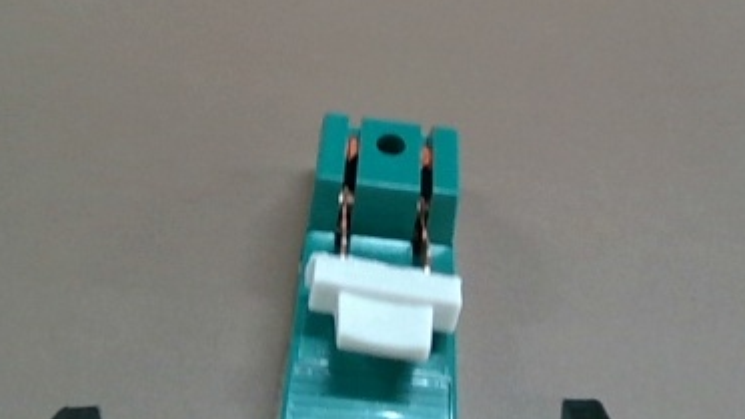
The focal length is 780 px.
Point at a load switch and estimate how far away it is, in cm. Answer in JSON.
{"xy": [363, 407], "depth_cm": 18.3}
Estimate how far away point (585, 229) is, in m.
0.27
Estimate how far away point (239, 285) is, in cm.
23.7
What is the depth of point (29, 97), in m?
0.28
